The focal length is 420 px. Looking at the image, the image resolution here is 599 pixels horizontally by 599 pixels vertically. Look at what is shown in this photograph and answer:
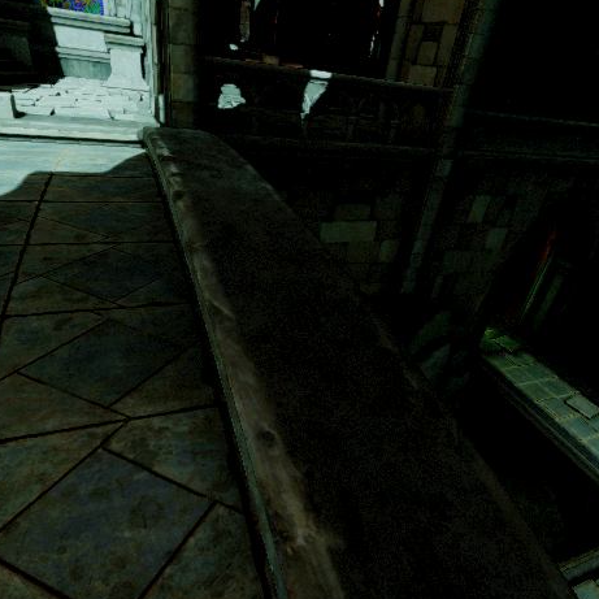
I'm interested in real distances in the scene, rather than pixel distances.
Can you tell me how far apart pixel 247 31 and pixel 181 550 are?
46466mm

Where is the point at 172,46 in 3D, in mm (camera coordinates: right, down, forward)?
(-2048, -4057, 6827)

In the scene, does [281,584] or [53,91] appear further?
[53,91]

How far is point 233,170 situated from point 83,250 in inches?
54.9

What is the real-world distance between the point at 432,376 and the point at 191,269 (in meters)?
10.4

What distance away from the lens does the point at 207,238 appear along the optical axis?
2328 millimetres

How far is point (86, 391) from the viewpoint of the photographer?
5.69 feet

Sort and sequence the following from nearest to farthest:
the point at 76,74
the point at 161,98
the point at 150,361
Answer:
the point at 150,361, the point at 161,98, the point at 76,74

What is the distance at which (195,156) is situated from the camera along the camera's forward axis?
376 cm

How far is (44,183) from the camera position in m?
3.60

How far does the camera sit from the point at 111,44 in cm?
1095

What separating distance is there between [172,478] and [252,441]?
0.40 m

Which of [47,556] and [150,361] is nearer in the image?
[47,556]

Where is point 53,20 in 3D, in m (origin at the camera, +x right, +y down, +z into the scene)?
(-6.11, -6.93, 10.58)

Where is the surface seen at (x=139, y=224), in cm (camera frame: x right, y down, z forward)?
(-119, -56, 312)

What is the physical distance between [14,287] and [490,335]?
16.6 metres

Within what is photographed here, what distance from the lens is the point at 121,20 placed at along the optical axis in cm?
1100

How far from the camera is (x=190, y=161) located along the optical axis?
11.7 feet

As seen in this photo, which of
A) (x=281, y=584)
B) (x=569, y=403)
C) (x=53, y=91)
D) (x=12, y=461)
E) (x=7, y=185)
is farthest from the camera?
(x=569, y=403)

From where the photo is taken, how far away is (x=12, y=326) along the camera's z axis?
6.52 feet

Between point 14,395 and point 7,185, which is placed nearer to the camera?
point 14,395

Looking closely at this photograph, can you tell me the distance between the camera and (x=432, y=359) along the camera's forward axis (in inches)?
438

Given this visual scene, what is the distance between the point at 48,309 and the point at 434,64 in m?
9.90
